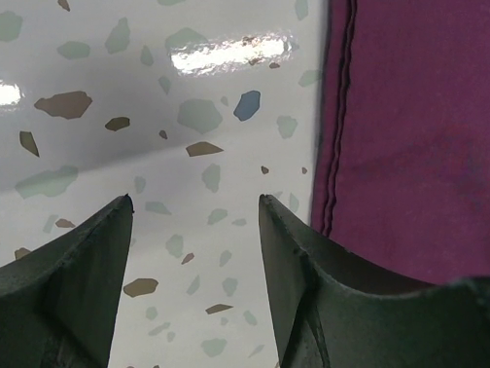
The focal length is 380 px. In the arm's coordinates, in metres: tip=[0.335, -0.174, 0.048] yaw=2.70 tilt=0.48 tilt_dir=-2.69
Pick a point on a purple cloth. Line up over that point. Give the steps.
Purple cloth: pixel (419, 175)
Where the gripper would land: (175, 156)
Error right in the picture ≈ 0.156 m
Error up in the picture ≈ -0.039 m
Picture right, in the arm's axes = (cos(yaw), sin(yaw)) = (cos(2.70), sin(2.70)) = (-0.904, 0.427)
Picture up, in the arm's axes = (-sin(yaw), cos(yaw)) = (-0.427, -0.904)
Move = error right × picture right + error up × picture up = 0.156 × (-0.904, 0.427) + (-0.039) × (-0.427, -0.904) = (-0.124, 0.102) m
Target = tip + move = (0.335, -0.174) + (-0.124, 0.102) = (0.211, -0.072) m
Distance to move = √((-0.124)² + 0.102²) = 0.161 m
Lined up already (within 0.02 m)? 0.161 ≥ 0.02, so no
